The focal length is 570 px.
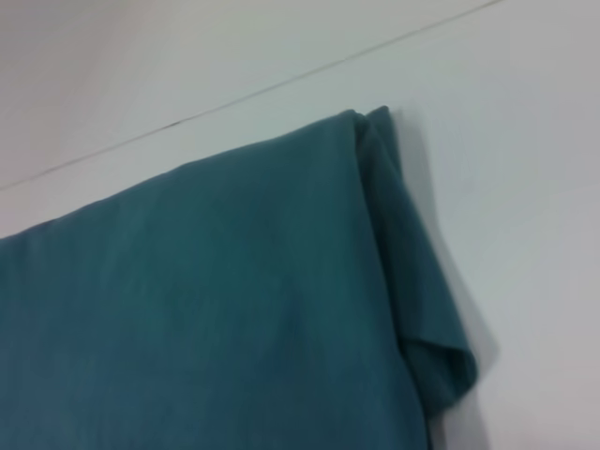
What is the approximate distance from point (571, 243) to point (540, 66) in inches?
4.51

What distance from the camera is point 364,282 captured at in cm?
25.4

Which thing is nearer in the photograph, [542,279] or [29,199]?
[542,279]

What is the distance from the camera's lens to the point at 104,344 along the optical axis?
0.34 m

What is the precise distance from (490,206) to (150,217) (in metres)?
0.21

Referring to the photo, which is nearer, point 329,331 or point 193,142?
point 329,331

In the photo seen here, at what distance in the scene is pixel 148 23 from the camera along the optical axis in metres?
0.59

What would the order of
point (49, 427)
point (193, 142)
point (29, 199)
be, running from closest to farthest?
point (49, 427), point (193, 142), point (29, 199)

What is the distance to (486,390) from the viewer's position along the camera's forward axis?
9.17 inches

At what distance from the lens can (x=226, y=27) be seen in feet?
1.67

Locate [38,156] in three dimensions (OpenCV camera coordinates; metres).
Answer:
(-0.251, -0.067, 0.541)

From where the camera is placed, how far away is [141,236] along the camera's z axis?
1.205 feet

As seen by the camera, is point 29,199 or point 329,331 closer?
point 329,331

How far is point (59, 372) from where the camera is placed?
347mm

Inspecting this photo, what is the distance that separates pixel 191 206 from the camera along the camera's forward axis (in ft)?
1.13

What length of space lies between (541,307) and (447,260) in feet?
0.16

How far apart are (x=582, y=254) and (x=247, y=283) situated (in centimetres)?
15.7

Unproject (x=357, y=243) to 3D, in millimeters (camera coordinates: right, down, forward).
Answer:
(24, 8, 264)

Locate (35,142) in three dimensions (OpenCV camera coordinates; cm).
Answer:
(-26.5, -8.2, 56.2)

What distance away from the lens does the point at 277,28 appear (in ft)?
1.53

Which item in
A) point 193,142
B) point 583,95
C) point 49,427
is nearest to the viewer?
point 583,95

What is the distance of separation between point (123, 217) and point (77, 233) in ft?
0.13

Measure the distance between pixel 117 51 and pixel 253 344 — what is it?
1.413 feet
